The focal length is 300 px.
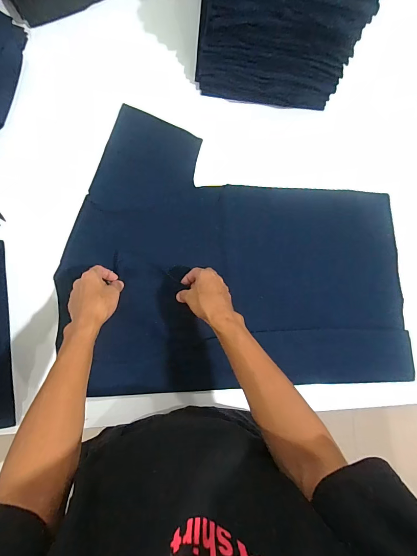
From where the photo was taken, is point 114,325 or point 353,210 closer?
point 114,325

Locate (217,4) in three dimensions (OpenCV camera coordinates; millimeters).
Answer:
(15, -495, 576)

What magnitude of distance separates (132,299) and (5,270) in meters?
0.24

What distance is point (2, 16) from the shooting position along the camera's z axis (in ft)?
2.03

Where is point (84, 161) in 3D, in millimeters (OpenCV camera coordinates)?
(-256, -238, 627)

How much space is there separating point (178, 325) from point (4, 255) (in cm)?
35.6

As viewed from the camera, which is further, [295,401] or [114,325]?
[114,325]

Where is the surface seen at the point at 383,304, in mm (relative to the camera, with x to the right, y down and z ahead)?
(367, 57, 656)

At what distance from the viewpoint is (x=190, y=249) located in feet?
2.04

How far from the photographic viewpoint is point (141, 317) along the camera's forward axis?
1.912ft

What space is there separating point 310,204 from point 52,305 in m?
0.57

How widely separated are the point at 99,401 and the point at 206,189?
465mm

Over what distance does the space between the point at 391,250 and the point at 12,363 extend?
31.38 inches

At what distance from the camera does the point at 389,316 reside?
653 millimetres

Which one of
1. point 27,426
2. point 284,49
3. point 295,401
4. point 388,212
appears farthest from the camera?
point 388,212

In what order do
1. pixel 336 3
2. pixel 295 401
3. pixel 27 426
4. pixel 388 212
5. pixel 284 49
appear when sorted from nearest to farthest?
1. pixel 27 426
2. pixel 295 401
3. pixel 336 3
4. pixel 284 49
5. pixel 388 212

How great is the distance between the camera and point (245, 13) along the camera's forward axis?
583 mm

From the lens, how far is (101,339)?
0.55m

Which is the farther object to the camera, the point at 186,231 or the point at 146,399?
the point at 186,231

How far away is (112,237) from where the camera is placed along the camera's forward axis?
1.909 feet

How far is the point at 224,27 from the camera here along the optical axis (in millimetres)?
598

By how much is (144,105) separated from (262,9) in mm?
272

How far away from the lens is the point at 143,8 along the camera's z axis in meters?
0.66
